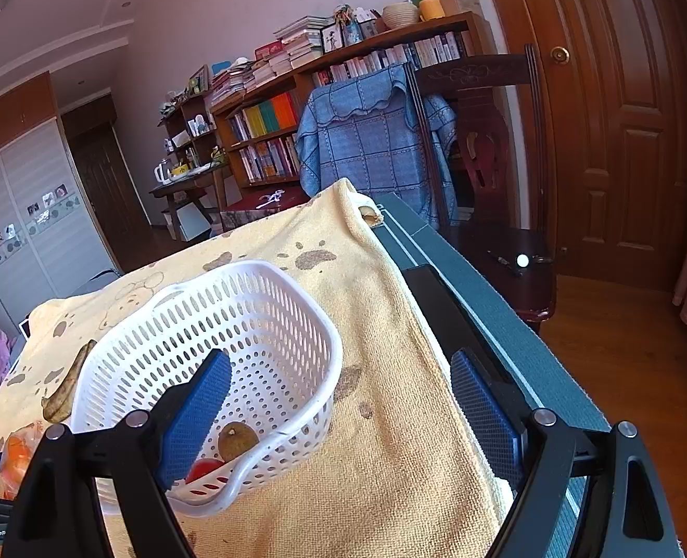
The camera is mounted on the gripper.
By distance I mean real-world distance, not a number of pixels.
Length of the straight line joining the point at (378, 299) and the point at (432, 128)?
around 32.8 inches
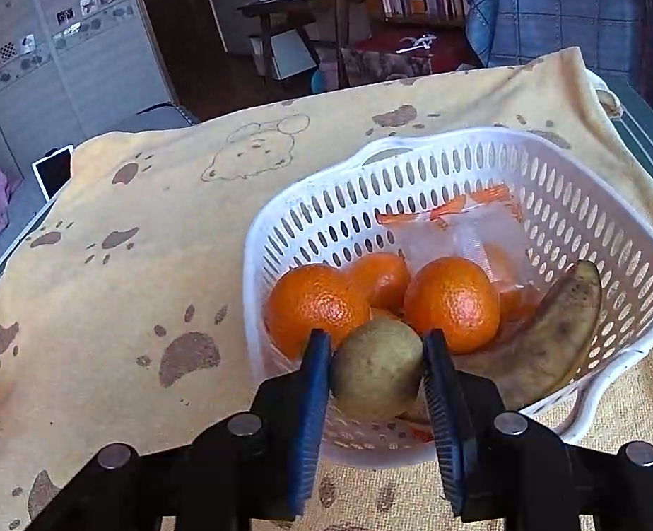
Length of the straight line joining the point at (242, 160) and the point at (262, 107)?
around 4.2 inches
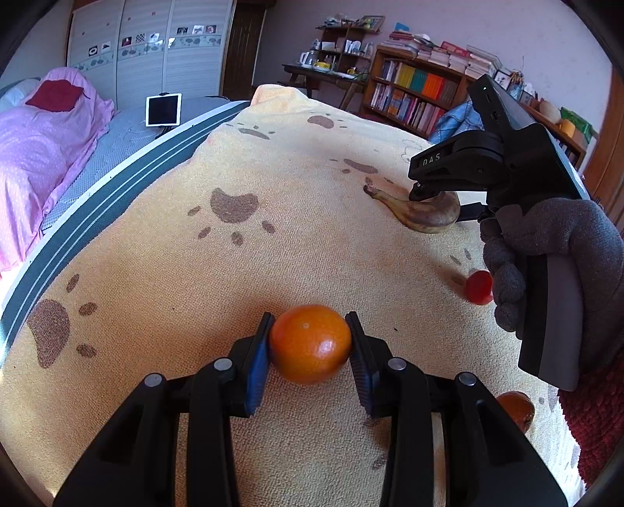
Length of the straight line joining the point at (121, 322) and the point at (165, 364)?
around 1.5 inches
